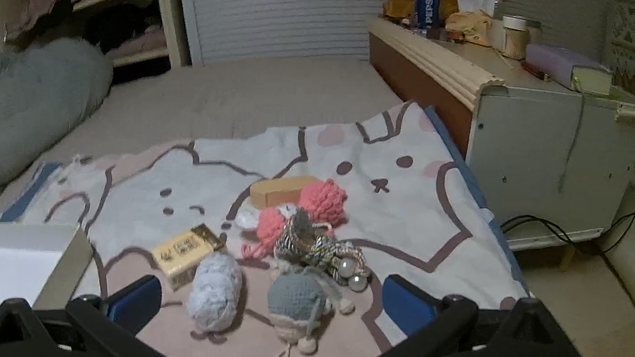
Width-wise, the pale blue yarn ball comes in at 4.6 cm.
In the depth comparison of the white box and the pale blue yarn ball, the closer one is the pale blue yarn ball.
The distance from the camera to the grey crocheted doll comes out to 27.0 cm.
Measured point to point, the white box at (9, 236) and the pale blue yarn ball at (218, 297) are 38.3 cm apart.
